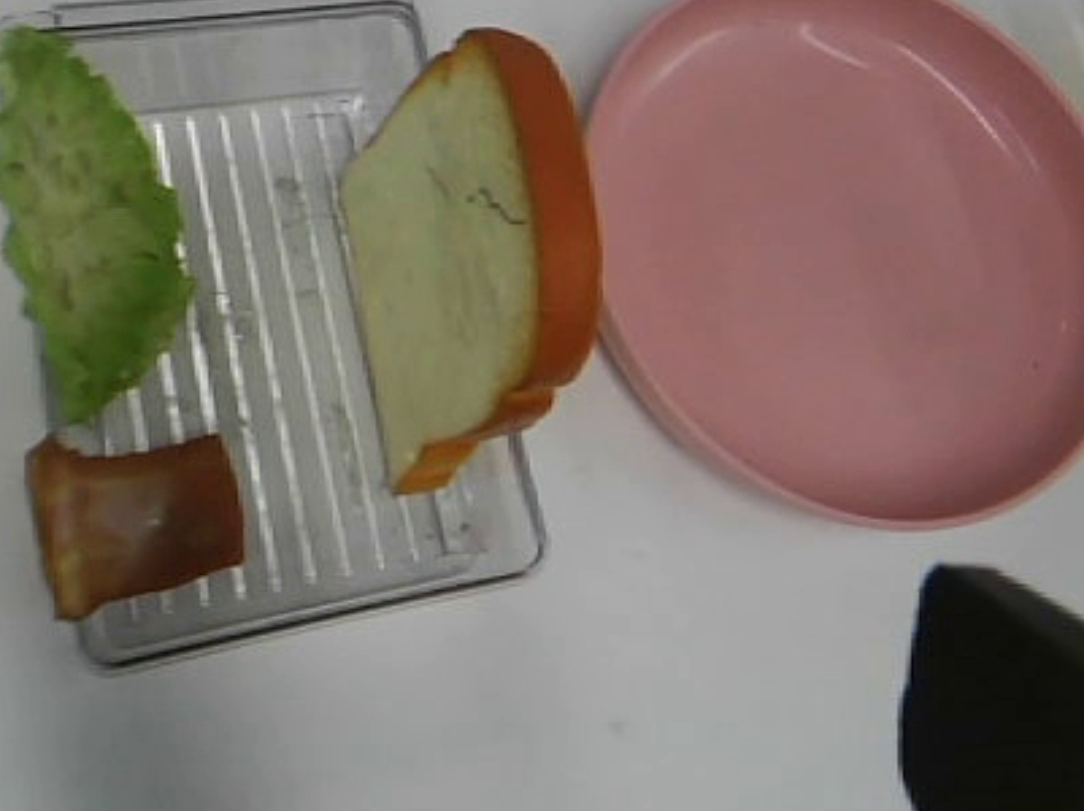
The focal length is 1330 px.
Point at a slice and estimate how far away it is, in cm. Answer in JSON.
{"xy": [466, 193], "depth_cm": 35.2}
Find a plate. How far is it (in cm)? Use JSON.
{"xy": [869, 287], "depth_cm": 48.8}
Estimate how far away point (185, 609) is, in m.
0.403
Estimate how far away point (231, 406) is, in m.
0.426
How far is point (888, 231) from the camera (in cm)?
49.7
